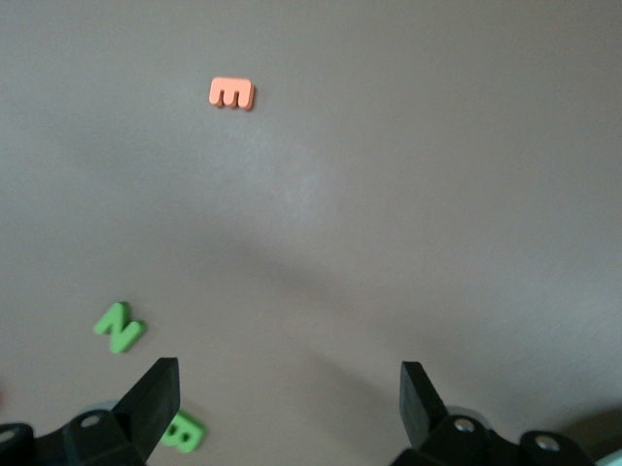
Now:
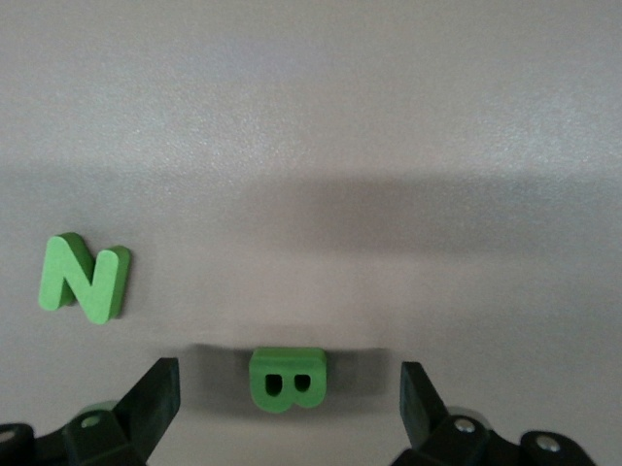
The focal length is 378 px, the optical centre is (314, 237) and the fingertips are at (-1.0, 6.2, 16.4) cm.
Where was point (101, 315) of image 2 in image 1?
[117, 349]
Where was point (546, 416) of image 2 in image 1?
out of view
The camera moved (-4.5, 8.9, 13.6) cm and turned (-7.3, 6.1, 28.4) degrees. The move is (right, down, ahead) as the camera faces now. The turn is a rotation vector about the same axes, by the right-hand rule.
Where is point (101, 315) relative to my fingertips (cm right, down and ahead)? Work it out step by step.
Same point in image 1: (117, 349)
Lens distortion: small
With the camera's turn undone = (117, 349) rotated by (7.3, -6.1, -28.4) degrees = (143, 394)
Shift in y = 394 - 315 = 79 px
Pixels from centre = 394 - 237 = 157 px
Depth = (focal length * move down - pixels from centre * move ahead) / shift = (378 * 8.9 - 157 * 13.6) / 79 = (3364.2 - 2135.2) / 79 = 1229 / 79 = 15.6 cm
Right of the camera = (x - centre x) * depth / focal length = (101 - 314) * 15.6 / 378 = -8.8 cm
Down from the camera = (y - centre y) * depth / focal length = (315 - 237) * 15.6 / 378 = 3.2 cm
Offset = (right, down, depth) - fingertips = (-8.8, 3.2, 15.6) - (-1.0, 6.2, 16.4) = (-7.8, -3.0, -0.8) cm
Between the fingers? no
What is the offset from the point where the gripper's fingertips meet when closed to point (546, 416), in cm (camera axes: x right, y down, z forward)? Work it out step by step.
Same point in image 1: out of view, so can't triangulate
Depth ~ 16.0 cm
Right of the camera ~ 10.0 cm
Down from the camera ~ 7.7 cm
Offset = (right, down, depth) - fingertips = (10.0, 7.7, 16.0) - (-1.0, 6.2, 16.4) = (11.0, 1.5, -0.4) cm
Between the fingers? no
